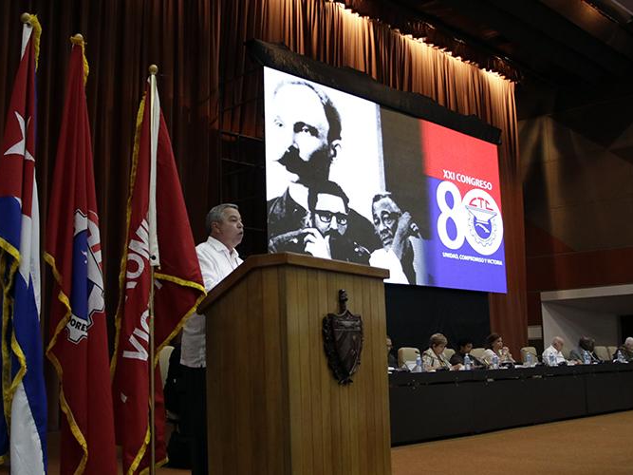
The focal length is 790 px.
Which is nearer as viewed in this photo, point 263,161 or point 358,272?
point 358,272

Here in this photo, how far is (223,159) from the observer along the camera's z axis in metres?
9.03

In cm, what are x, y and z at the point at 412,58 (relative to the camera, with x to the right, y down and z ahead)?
(154, -287, 1273)

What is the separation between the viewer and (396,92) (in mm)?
10906

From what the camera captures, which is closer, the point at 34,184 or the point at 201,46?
the point at 34,184

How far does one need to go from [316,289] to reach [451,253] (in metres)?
8.80

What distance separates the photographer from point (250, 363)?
2682mm

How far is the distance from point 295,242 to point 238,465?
6.21 meters

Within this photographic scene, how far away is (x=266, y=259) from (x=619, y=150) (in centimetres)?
1366

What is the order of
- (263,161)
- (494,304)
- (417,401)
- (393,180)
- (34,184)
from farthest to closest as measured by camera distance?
(494,304) > (393,180) > (263,161) > (417,401) > (34,184)

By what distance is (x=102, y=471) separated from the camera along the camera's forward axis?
316 cm

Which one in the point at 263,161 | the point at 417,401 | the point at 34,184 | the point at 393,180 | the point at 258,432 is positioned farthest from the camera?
the point at 393,180

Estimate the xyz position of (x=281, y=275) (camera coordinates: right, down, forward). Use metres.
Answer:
(-0.12, 0.13, 2.64)

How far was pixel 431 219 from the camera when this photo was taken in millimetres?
11116

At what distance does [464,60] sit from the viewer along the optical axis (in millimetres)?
13718

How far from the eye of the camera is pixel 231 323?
109 inches

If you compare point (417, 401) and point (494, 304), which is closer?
point (417, 401)

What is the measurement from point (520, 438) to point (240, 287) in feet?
14.3

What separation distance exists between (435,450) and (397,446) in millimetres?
481

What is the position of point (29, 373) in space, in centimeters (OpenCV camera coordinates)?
(-106, 50, 295)

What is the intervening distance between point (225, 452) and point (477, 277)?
9.49m

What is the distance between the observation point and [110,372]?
11.0 feet

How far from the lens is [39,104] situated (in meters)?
7.89
